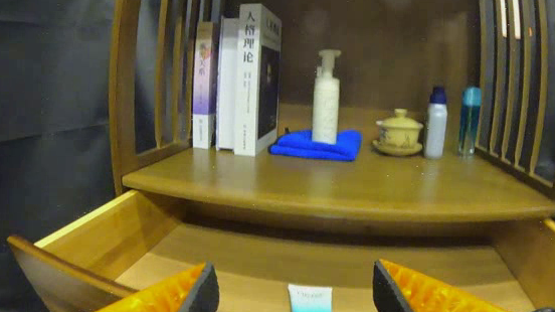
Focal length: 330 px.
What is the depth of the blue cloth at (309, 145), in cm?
55.5
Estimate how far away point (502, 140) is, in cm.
47.8
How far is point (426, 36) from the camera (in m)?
0.62
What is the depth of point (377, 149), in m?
0.60
